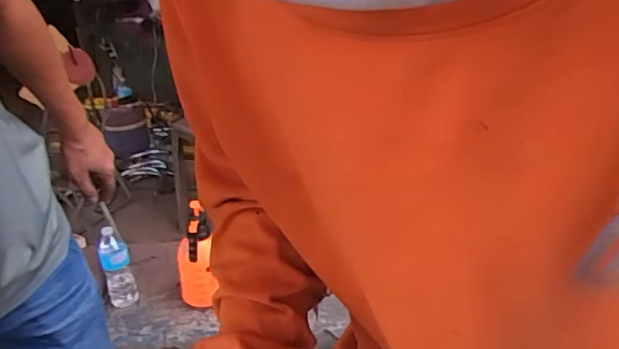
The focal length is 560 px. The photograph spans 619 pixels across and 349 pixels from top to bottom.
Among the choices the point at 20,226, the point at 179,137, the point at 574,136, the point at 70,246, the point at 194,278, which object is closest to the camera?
the point at 574,136

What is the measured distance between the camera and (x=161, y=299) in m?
1.68

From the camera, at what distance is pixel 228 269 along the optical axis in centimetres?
42.2

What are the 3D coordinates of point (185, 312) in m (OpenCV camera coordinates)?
(-0.361, 0.402, 1.633)

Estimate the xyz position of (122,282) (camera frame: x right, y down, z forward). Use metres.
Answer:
(-0.562, 0.325, 1.694)

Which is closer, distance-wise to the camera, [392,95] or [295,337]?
[392,95]

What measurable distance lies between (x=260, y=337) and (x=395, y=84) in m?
0.26

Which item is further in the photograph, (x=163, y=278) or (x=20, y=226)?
(x=163, y=278)

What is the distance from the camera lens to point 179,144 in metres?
1.98

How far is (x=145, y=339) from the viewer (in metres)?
1.57

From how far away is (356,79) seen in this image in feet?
0.64

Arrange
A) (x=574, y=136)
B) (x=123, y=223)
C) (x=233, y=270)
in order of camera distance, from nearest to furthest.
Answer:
(x=574, y=136)
(x=233, y=270)
(x=123, y=223)

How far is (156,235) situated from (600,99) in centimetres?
232.7

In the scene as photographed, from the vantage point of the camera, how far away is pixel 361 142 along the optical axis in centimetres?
21.1

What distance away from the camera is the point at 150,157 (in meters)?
2.67

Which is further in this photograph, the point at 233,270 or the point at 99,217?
the point at 99,217

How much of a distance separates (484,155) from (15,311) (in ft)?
2.53

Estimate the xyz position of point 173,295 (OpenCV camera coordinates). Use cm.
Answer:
(-41.3, 36.8, 170.6)

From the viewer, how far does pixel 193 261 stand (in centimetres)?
153.2

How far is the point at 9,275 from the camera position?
0.68 m

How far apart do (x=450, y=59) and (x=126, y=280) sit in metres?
1.69
